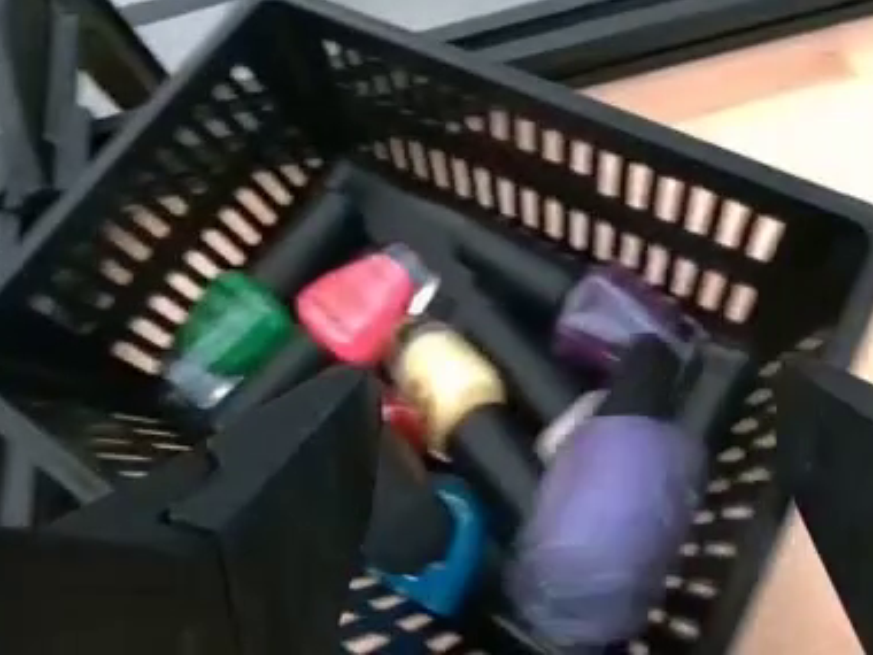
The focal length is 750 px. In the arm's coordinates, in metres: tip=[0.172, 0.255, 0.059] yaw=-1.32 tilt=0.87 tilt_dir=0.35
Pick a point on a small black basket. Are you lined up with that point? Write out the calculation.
Small black basket: at (453, 288)
Going straight down, the gripper lands at: (579, 424)
Error right in the image ≈ -0.029 m
Error up in the image ≈ 0.044 m
Image right, in the arm's axes = (cos(yaw), sin(yaw)) = (cos(-1.32), sin(-1.32)) = (0.248, -0.969)
Image up, in the arm's axes = (-sin(yaw), cos(yaw)) = (0.969, 0.248)
Move = error right * image right + error up * image up = -0.029 * (0.248, -0.969) + 0.044 * (0.969, 0.248) = (0.035, 0.039) m
Target = tip + move = (0.172, 0.255) + (0.035, 0.039) = (0.207, 0.294) m
Distance to move = sqrt(0.035^2 + 0.039^2) = 0.052 m
Lined up (within 0.02 m)? 0.052 >= 0.02, so no
